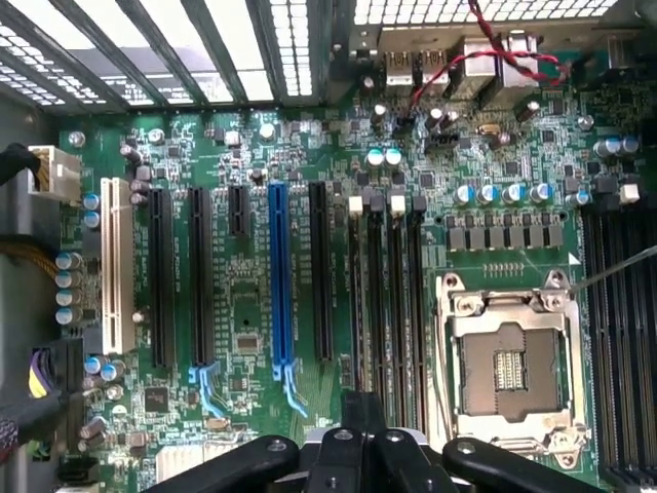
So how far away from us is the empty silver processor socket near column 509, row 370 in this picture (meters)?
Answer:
0.207 meters
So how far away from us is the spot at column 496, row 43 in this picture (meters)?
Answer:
0.181 meters
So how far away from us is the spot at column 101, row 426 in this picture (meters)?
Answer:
0.202 meters
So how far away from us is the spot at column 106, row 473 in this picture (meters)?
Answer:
0.203 meters
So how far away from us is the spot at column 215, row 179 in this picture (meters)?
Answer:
0.211 meters
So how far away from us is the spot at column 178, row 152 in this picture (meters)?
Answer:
0.211 meters
